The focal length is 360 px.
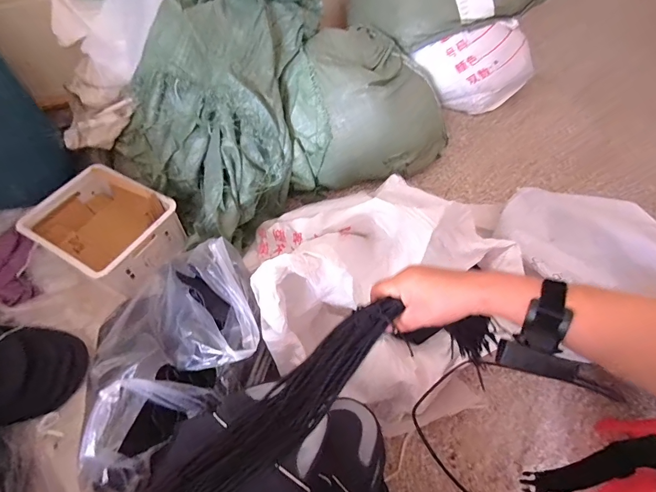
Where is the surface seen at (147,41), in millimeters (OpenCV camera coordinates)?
(-406, -461, 811)

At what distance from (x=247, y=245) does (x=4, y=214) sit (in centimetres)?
68.4

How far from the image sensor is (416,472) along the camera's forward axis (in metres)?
0.685

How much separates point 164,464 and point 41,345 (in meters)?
0.444

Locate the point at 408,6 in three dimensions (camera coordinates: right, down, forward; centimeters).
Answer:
(25.7, -77.1, 115.9)

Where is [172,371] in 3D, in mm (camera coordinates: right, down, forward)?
(-236, 190, 546)

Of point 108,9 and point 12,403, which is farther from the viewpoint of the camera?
point 108,9

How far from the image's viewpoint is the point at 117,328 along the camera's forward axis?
63.0 cm

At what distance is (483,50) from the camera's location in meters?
1.155

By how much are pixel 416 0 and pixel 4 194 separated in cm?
132.8

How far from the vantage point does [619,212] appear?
0.802m

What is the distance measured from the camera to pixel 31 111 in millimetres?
930

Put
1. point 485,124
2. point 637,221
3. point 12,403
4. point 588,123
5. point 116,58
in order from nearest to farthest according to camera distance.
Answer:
point 12,403
point 637,221
point 116,58
point 485,124
point 588,123

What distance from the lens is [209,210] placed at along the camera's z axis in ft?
2.722

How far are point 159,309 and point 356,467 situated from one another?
416mm

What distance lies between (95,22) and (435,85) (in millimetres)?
969

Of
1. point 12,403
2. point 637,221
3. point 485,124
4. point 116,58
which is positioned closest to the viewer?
point 12,403

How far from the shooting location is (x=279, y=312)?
59.9 cm

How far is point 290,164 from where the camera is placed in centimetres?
92.2

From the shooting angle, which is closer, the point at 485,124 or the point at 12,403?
the point at 12,403

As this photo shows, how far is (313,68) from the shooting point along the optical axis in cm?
91.3

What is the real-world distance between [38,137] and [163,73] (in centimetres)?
44.8

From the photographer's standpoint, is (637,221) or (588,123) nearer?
(637,221)
